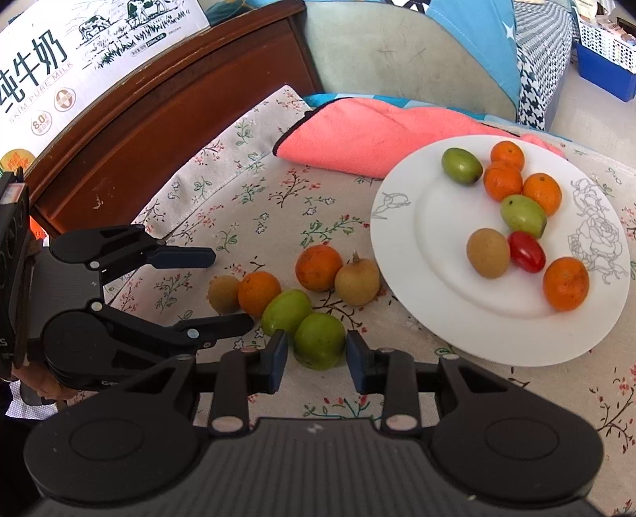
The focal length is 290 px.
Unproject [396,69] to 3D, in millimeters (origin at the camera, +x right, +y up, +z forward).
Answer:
(114, 271, 328)

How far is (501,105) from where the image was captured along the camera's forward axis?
26.8 cm

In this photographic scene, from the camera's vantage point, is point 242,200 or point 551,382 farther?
point 242,200

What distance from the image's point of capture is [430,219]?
201 mm

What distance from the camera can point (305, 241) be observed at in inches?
9.28

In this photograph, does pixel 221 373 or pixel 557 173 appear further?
pixel 557 173

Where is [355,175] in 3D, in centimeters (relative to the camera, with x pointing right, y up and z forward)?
(4.0, 8.7, 27.0)

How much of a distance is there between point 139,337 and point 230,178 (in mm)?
252

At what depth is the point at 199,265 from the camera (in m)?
0.24

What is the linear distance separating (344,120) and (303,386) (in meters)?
0.26

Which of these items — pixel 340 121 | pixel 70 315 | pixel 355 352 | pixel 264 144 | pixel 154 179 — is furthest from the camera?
pixel 264 144

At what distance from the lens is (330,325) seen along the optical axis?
15.8 cm

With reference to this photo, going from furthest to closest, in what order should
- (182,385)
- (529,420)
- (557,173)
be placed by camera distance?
(557,173) → (182,385) → (529,420)

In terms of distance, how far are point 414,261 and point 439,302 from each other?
0.03m

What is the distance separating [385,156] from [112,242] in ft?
0.78

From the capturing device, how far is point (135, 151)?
29.0 cm

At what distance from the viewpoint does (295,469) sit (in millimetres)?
44

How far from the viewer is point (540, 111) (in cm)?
30.0

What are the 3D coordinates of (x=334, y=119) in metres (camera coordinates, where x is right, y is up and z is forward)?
(0.023, 0.155, 0.284)

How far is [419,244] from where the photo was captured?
0.624 feet

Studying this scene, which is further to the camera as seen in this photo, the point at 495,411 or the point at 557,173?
the point at 557,173

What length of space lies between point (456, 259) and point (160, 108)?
35.2 cm

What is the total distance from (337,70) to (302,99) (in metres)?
0.08
